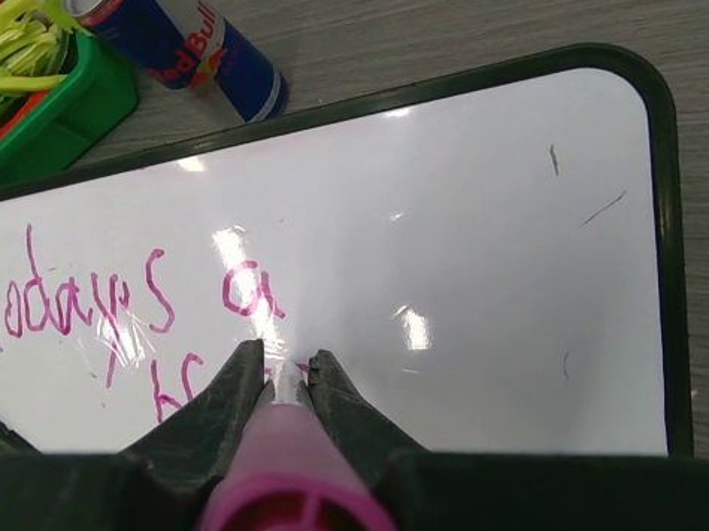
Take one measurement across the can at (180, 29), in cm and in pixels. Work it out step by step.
Physical span: about 4.7 cm
Edges: (144, 68), (206, 3)
Span in the image = sqrt((206 - 144)^2 + (68 - 3)^2) = 90 px
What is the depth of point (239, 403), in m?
0.103
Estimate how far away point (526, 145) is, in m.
0.150
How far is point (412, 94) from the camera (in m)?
0.158
